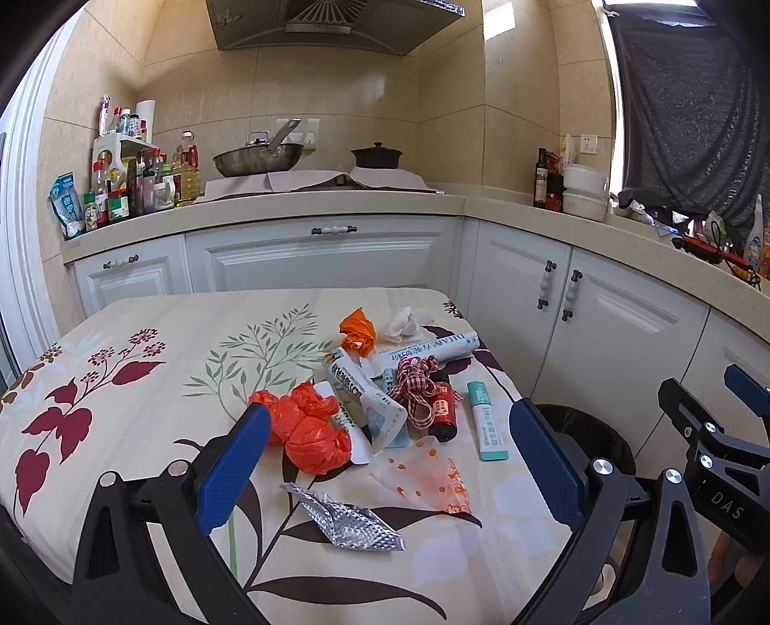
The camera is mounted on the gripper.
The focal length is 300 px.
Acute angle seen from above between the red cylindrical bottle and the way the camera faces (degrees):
2
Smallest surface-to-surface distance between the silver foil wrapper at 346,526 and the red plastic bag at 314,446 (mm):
17
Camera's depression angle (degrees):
24
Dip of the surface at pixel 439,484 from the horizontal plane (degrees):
4
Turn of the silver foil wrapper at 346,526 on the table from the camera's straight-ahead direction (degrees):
70
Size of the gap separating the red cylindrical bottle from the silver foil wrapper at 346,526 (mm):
86
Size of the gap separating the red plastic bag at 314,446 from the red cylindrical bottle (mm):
64
